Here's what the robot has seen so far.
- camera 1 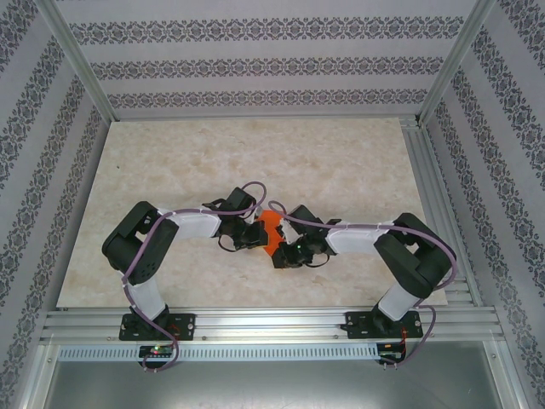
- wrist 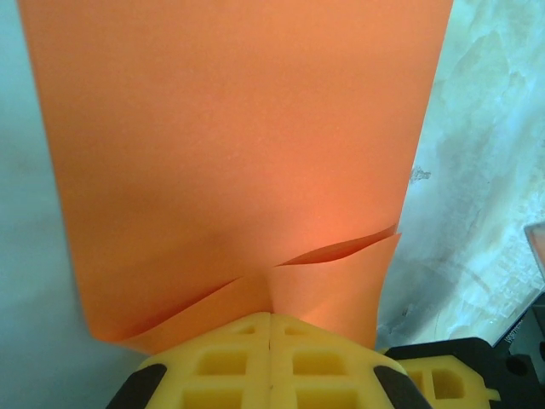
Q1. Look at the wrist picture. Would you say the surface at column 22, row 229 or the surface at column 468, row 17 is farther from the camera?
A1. The surface at column 468, row 17

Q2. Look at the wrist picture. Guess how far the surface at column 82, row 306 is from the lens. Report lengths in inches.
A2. 2.4 inches

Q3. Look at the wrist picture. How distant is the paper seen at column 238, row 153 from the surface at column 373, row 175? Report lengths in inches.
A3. 1.9 inches

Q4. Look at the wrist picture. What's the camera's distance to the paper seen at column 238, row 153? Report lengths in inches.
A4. 2.7 inches

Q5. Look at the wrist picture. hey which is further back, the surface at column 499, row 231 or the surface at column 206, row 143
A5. The surface at column 499, row 231

